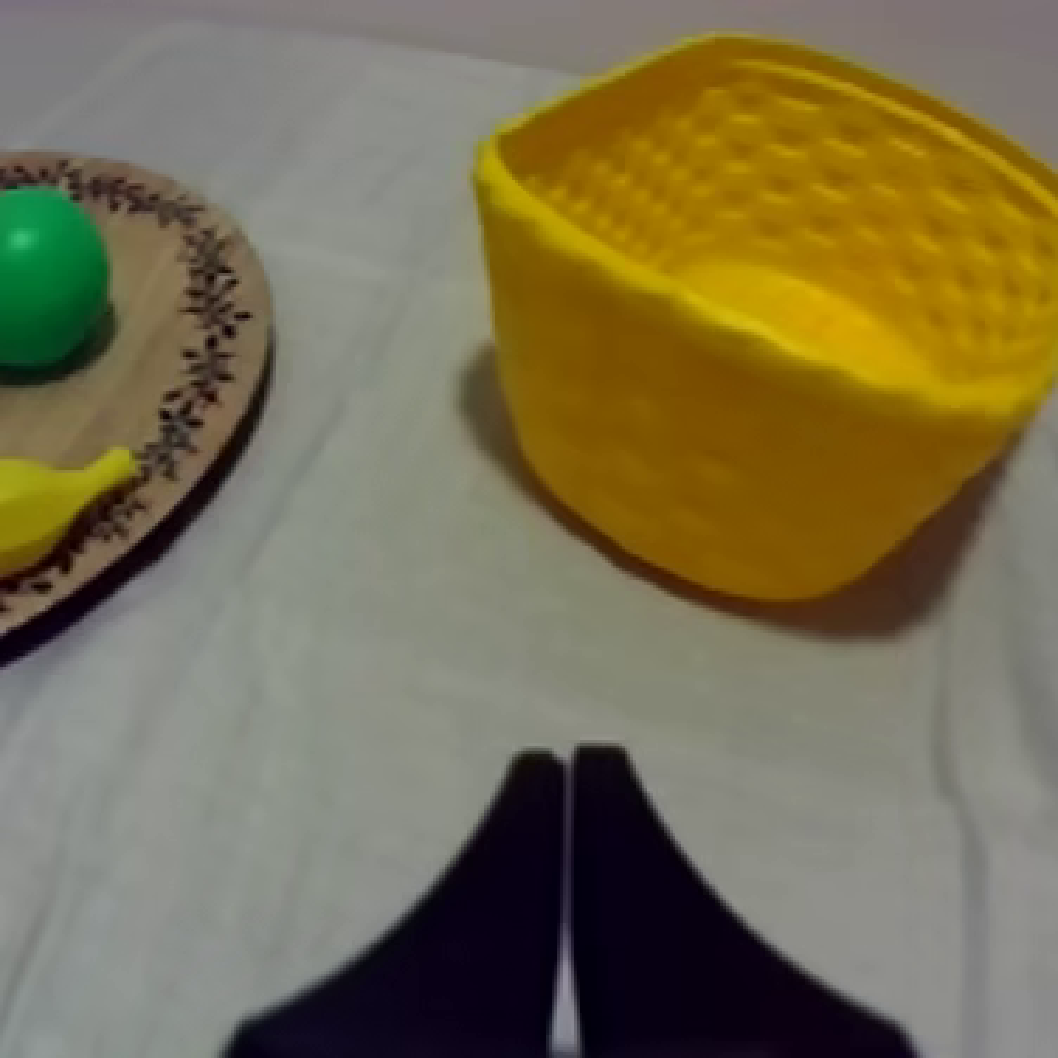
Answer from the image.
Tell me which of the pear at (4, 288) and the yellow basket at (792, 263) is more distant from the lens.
yellow basket
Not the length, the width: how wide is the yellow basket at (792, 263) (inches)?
6.3
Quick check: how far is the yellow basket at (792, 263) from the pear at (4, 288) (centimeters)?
31.5
